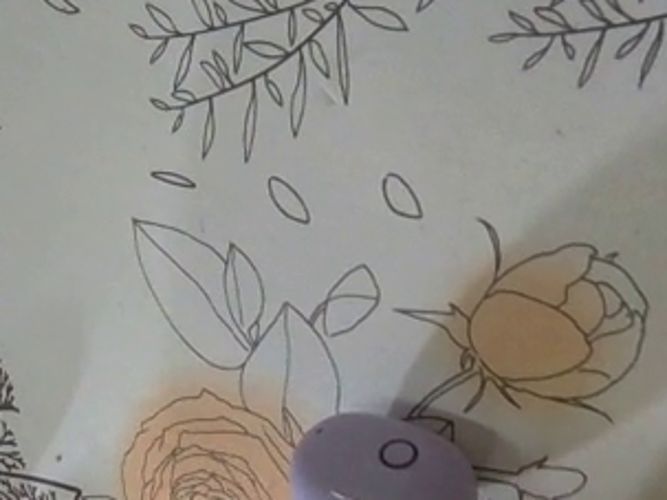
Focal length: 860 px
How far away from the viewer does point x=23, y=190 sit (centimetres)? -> 13.3 centimetres.
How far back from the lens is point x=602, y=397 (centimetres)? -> 8.8 centimetres.
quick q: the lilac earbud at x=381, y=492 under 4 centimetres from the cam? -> No.
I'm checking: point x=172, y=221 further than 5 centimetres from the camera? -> Yes.
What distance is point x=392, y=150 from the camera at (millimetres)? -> 98 millimetres.
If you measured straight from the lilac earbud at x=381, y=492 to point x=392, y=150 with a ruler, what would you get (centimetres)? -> 3.8 centimetres.
